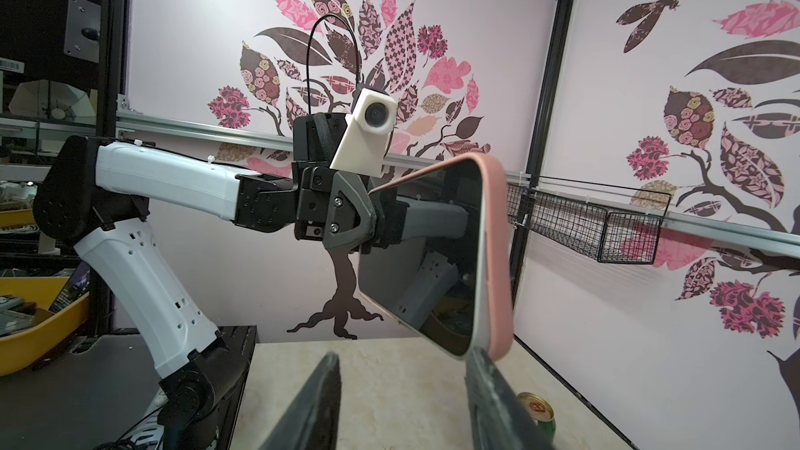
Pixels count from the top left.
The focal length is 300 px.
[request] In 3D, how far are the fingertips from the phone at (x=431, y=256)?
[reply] around 1.9 in
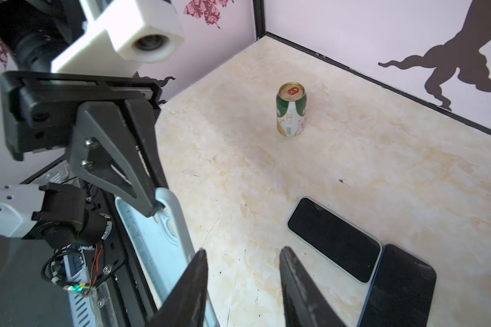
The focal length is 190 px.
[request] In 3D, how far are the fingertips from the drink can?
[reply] around 13.7 in
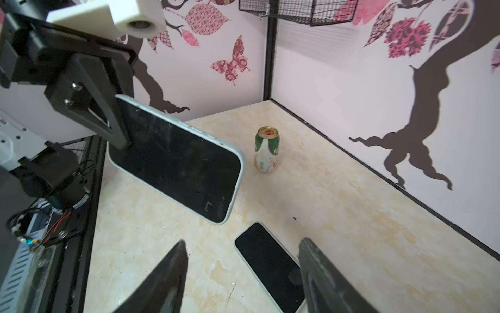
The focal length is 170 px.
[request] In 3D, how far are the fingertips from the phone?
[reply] around 4.1 in
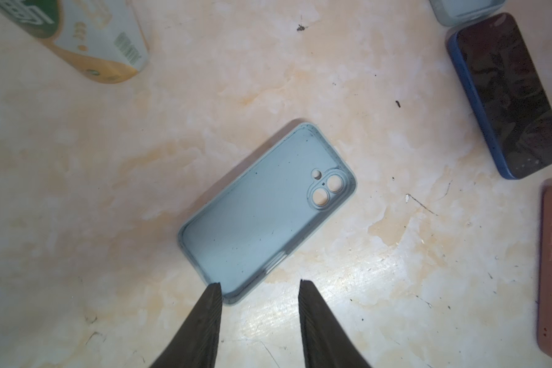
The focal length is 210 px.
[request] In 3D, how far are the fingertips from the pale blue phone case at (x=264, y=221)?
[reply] around 3.3 in
